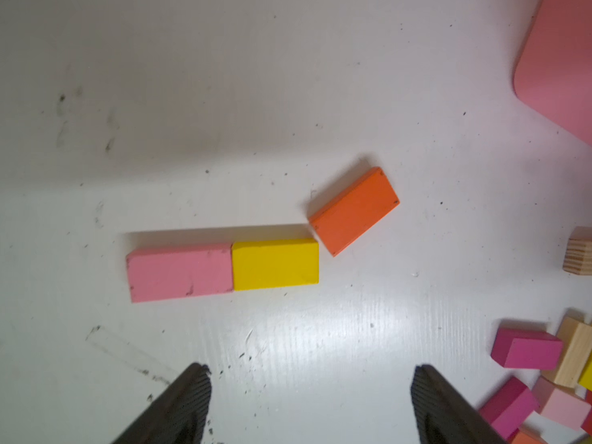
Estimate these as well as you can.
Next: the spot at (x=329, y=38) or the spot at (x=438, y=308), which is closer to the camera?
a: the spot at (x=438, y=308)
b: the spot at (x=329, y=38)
b: the spot at (x=329, y=38)
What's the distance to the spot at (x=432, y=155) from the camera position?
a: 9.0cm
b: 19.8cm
b: 19.8cm
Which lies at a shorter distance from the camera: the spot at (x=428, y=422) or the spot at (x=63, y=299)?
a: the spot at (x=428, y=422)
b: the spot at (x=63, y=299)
a: the spot at (x=428, y=422)
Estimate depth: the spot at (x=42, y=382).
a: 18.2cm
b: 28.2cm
a: 18.2cm
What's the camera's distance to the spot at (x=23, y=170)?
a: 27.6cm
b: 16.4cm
b: 16.4cm
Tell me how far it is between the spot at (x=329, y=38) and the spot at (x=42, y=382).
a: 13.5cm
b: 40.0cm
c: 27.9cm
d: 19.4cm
c: 27.9cm
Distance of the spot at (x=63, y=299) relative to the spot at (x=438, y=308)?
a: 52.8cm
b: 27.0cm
b: 27.0cm
